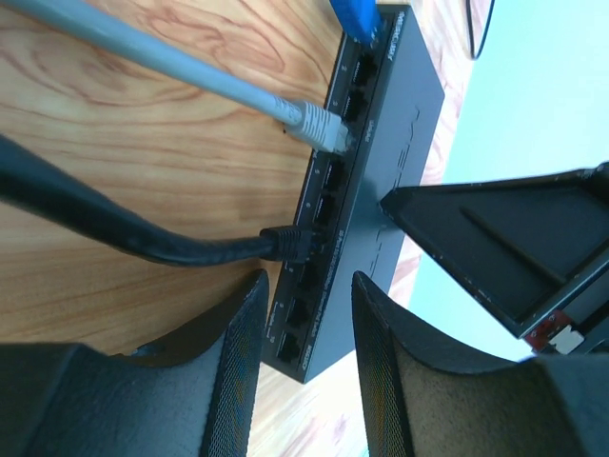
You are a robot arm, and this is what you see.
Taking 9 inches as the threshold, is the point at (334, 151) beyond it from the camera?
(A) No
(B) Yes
(A) No
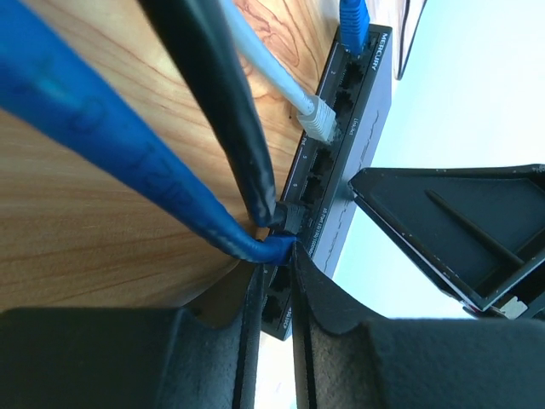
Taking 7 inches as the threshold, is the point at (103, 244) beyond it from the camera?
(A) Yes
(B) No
(B) No
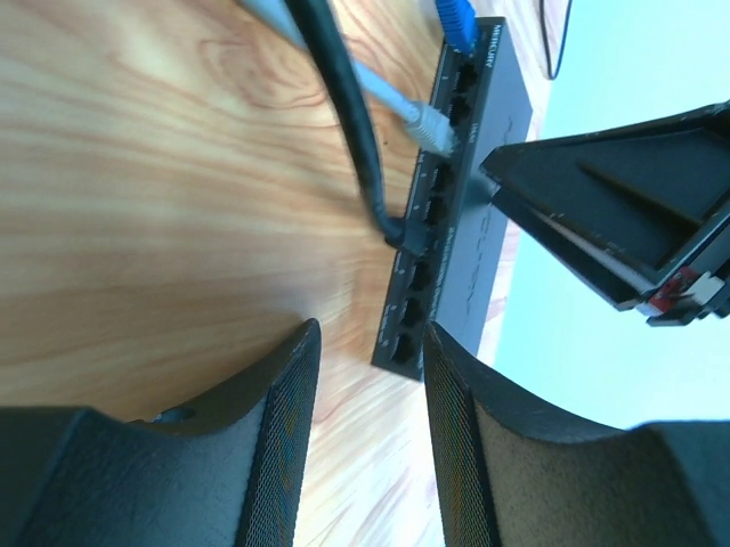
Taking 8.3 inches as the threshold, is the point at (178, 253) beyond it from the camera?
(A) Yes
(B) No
(B) No
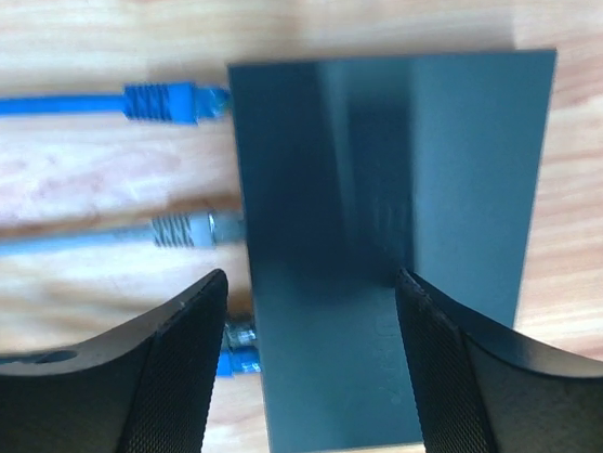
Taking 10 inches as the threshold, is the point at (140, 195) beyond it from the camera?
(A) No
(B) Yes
(A) No
